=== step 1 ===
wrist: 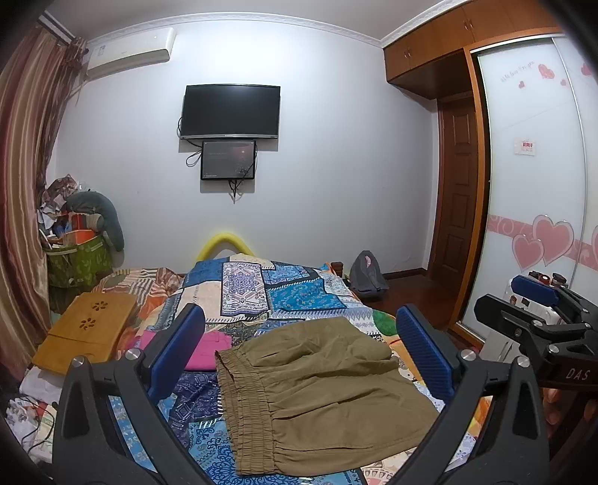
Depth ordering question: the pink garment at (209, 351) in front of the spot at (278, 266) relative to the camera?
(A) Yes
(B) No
A
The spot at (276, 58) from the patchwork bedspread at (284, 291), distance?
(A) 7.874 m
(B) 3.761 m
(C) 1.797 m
C
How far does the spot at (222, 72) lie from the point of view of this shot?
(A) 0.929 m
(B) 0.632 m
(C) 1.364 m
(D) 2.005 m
C
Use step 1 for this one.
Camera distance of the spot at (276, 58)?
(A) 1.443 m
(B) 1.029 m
A
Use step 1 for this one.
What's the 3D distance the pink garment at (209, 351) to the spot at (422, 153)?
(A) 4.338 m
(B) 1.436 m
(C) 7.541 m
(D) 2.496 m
D
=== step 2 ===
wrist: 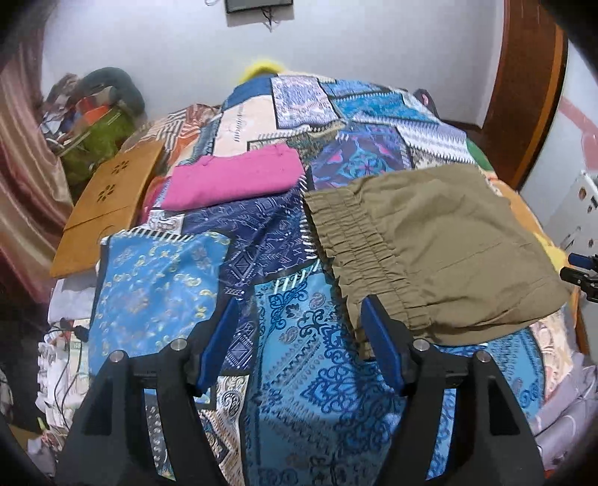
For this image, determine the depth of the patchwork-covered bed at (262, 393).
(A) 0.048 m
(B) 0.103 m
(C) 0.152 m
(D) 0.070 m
C
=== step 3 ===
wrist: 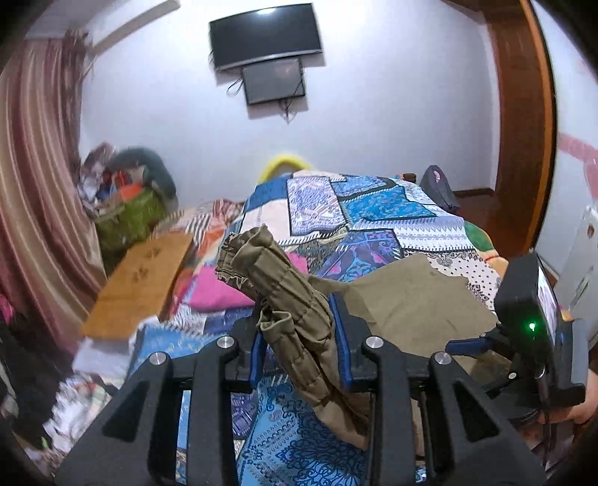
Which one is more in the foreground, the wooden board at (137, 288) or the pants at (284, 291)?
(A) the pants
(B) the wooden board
A
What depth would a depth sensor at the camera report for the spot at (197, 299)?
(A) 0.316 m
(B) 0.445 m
B
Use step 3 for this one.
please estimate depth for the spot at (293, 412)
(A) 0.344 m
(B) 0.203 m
B
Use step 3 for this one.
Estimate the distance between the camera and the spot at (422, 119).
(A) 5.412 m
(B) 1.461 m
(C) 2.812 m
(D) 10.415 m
B
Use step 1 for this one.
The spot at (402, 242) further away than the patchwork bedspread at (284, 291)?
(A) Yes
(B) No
A
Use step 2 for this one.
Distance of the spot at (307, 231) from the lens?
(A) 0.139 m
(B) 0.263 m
B
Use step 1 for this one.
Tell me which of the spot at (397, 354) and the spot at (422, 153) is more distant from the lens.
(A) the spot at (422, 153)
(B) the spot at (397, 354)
A
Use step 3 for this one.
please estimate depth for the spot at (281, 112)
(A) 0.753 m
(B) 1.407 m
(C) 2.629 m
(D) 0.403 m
B
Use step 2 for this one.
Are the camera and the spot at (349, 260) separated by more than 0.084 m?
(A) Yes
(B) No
A
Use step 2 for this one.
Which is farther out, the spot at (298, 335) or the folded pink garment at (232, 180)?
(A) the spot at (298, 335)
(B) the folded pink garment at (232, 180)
B
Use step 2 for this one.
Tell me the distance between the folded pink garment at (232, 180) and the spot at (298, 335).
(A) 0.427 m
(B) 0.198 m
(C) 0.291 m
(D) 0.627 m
C
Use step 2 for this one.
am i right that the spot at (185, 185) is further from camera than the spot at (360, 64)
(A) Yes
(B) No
B
